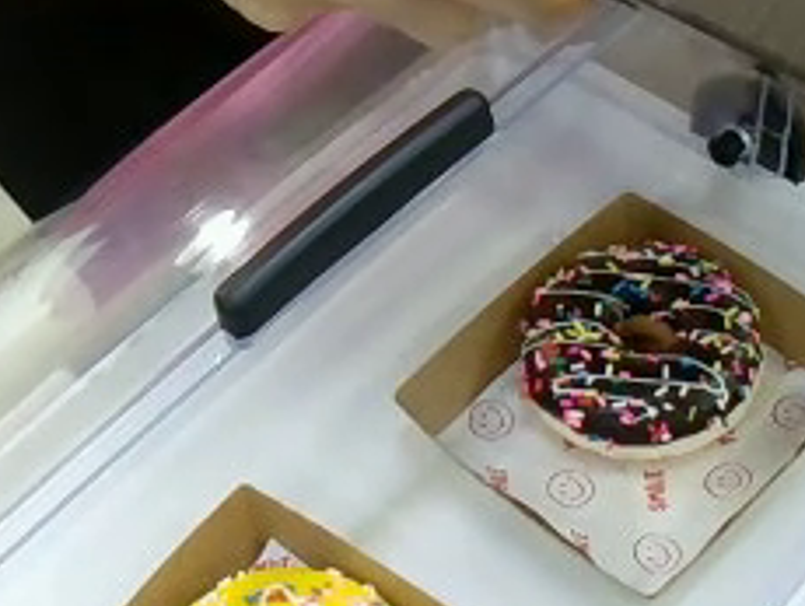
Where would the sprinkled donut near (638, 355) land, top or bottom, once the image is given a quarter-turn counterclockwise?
Top.
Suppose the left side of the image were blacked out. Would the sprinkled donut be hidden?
No.
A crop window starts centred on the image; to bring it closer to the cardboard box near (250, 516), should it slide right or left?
Left.
